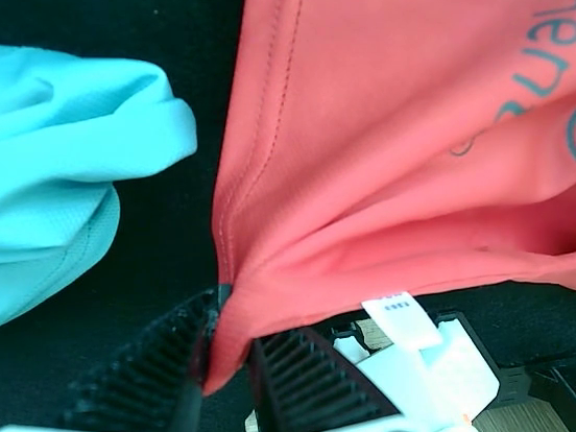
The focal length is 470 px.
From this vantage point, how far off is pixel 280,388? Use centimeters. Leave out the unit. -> 9.4
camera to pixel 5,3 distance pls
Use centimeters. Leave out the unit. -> 16.4
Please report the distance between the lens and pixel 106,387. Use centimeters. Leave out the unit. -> 8.8
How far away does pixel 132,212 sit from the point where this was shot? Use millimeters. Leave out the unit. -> 197
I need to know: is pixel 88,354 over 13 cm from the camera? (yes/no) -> Yes.
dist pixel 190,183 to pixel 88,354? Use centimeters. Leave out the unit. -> 10.6
